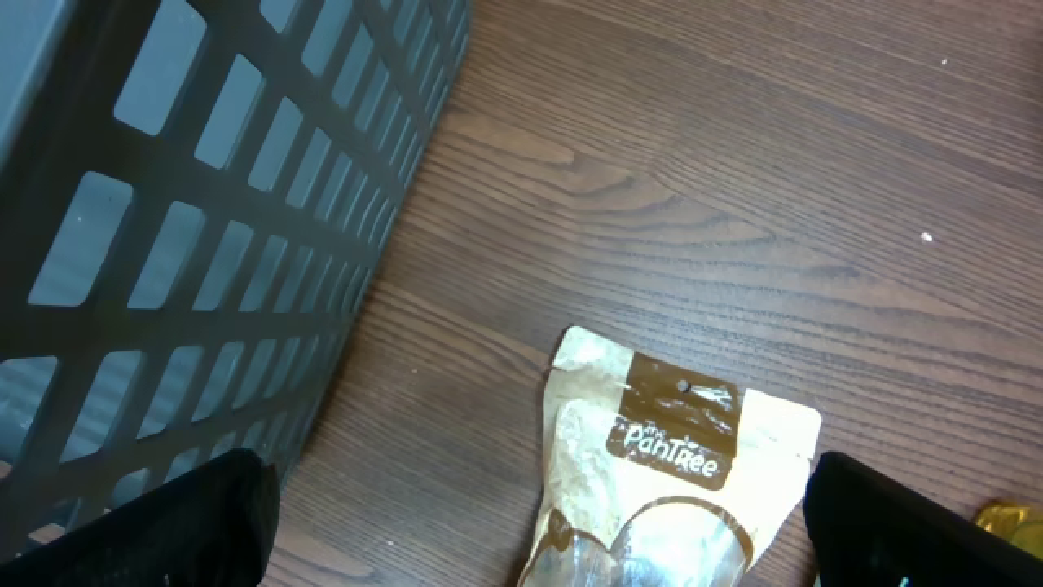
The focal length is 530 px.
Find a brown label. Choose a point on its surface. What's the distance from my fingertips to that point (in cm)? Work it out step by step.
Where the fingertips would meet: pixel (518, 482), depth ~ 9.5 cm
Brown label: pixel (675, 431), depth ~ 30.2 cm
Forward = object depth - fingertip depth = 30.2 - 9.5 = 20.7 cm
Right of the fingertips ~ 8.8 cm
Down from the fingertips ~ 4.4 cm
Total distance = sqrt(forward**2 + right**2 + down**2) = sqrt(20.7**2 + 8.8**2 + 4.4**2) = 22.9 cm
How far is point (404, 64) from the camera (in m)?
0.227
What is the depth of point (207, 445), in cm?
18.6
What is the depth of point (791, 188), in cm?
32.6
